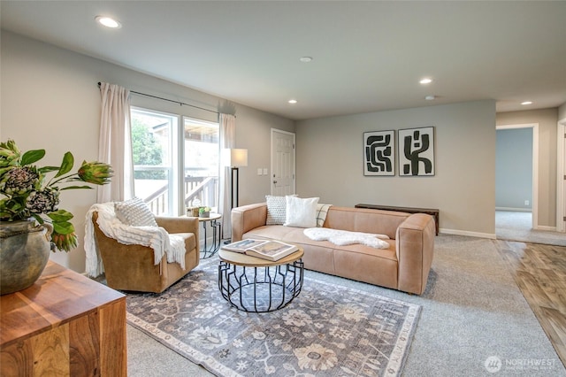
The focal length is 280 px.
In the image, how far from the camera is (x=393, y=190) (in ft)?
18.3

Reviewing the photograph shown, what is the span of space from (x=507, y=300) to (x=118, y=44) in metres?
4.31

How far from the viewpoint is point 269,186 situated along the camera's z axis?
227 inches

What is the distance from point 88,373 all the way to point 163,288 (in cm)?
188

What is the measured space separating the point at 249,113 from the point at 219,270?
3.49 metres

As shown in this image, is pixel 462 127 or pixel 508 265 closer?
pixel 508 265

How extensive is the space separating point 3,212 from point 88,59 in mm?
2836

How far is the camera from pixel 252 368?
5.45 feet

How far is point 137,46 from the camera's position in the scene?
8.90ft

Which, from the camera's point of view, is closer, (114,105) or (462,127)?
(114,105)

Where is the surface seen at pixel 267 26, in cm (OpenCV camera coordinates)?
(-13, -134, 231)

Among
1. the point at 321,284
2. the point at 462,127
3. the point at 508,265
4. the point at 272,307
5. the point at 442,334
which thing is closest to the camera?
the point at 442,334

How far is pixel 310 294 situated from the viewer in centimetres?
263

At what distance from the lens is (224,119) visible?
15.1 ft

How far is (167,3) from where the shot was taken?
2.02 metres

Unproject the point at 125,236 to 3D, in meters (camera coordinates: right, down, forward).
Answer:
(-1.41, 0.43, 2.51)

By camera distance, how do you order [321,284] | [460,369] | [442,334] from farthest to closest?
1. [321,284]
2. [442,334]
3. [460,369]

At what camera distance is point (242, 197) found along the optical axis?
510cm

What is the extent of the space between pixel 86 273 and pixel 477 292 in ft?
12.6

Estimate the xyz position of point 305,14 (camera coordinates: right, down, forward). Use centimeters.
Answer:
(17, -133, 215)

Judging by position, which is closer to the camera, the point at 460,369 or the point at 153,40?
the point at 460,369

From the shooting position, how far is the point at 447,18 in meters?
2.21

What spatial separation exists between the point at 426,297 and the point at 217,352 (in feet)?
6.26
